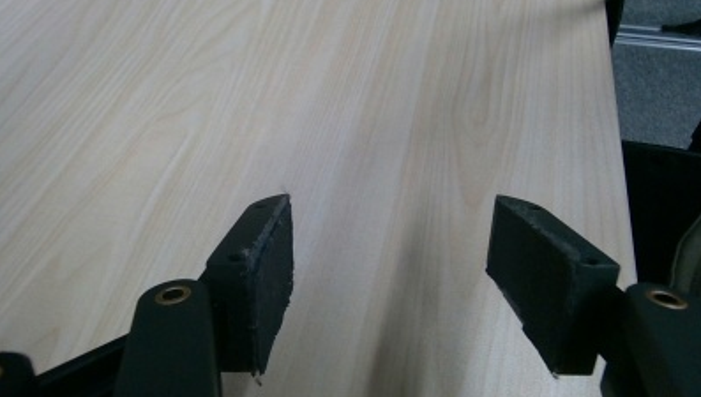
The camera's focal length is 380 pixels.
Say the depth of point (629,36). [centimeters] It's about 113.5 cm away.
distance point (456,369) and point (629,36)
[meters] Around 1.392 m, point to point.
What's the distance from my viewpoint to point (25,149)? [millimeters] Roughly 227 mm.
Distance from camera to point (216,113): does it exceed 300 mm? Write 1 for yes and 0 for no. 0
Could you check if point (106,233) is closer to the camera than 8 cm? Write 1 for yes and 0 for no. 0
